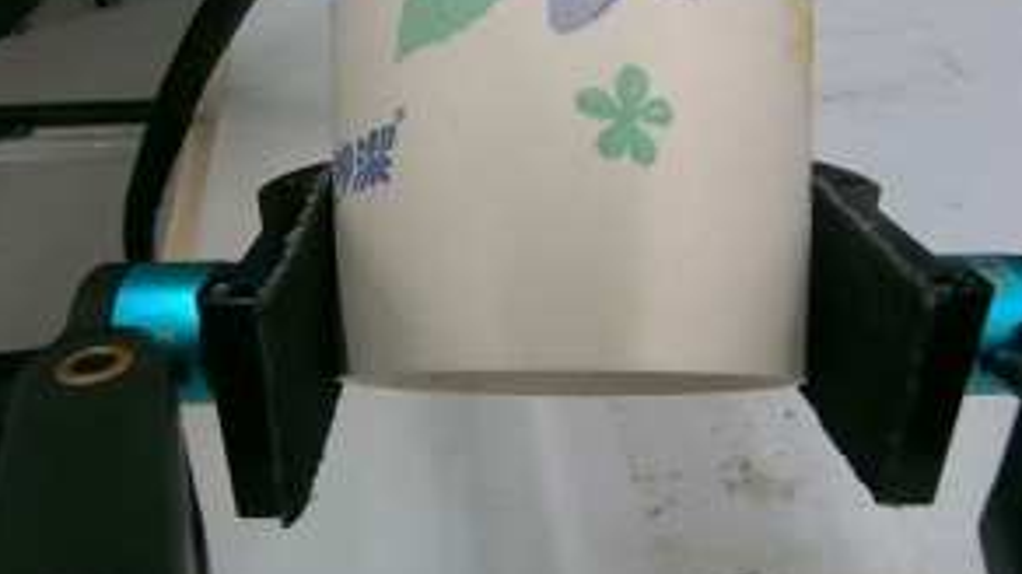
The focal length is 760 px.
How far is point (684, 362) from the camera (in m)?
0.079
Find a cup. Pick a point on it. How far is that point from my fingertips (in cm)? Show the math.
Where the fingertips would meet: at (560, 302), depth ≈ 11.2 cm
Cup: at (572, 103), depth ≈ 7.9 cm
Forward = object depth - fingertip depth = 7.9 - 11.2 = -3.3 cm
Right of the fingertips ≈ -0.1 cm
Down from the fingertips ≈ -2.3 cm
Total distance = sqrt(forward^2 + right^2 + down^2) = sqrt((-3.3)^2 + (-0.1)^2 + (-2.3)^2) = 4.0 cm
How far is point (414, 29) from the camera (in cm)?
8.4
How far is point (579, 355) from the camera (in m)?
0.077
